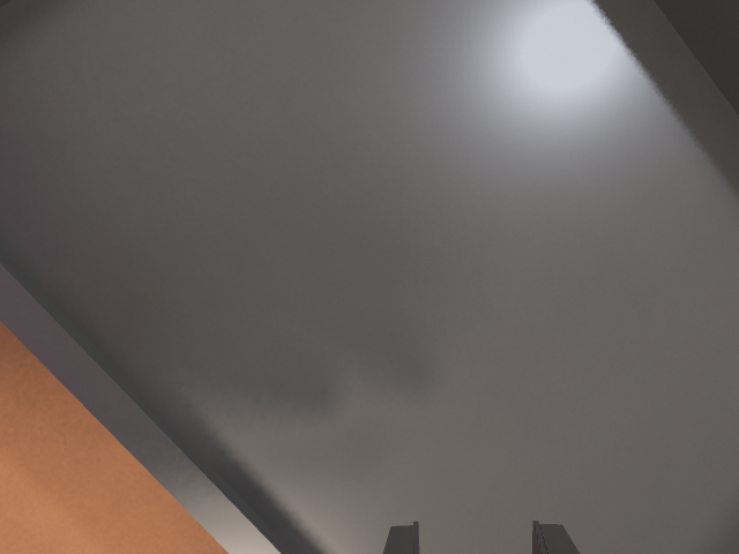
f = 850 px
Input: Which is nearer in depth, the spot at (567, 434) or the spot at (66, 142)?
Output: The spot at (66, 142).
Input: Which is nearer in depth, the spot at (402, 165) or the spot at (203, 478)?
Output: The spot at (203, 478).
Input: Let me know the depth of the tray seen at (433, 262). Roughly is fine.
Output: 0.18 m.
